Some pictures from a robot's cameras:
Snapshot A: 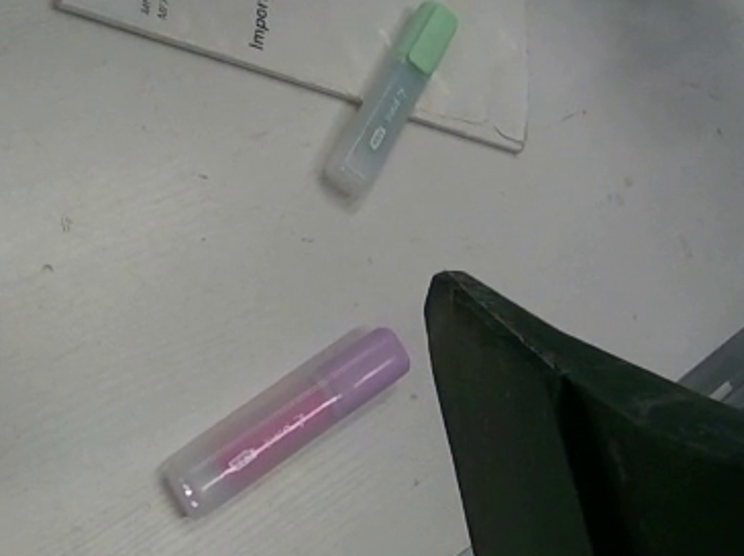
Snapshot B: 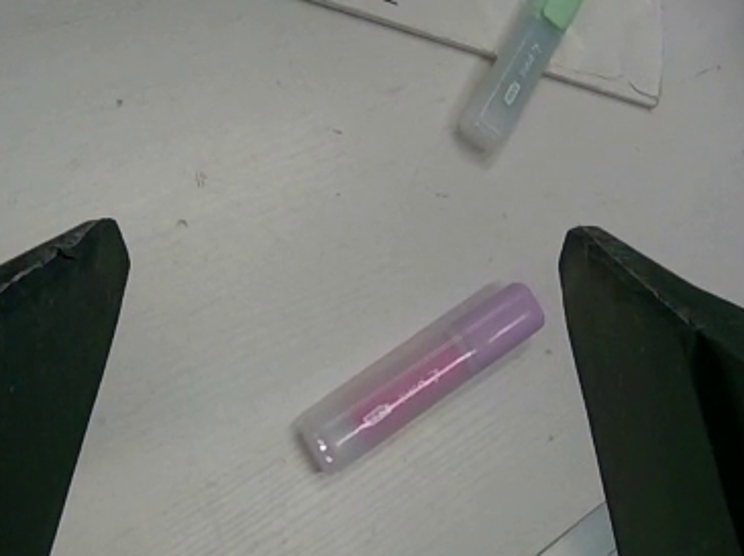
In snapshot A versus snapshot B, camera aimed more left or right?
right

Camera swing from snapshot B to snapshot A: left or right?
right

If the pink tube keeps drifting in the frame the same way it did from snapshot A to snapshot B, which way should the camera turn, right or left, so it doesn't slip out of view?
right

